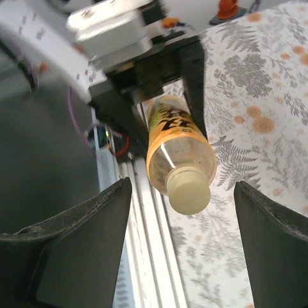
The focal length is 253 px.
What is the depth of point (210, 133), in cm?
57.5
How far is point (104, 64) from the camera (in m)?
0.167
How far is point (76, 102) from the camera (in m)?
0.696
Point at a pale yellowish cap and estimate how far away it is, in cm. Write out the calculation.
Location: (188, 190)
Edge pixels: (183, 167), (192, 214)
Span in the image = sqrt((192 - 183)**2 + (214 - 167)**2) = 48 px
Actual span ~ 3.4 cm
Depth = focal length * actual span / span in the image = 253 * 3.4 / 48 = 17.9 cm
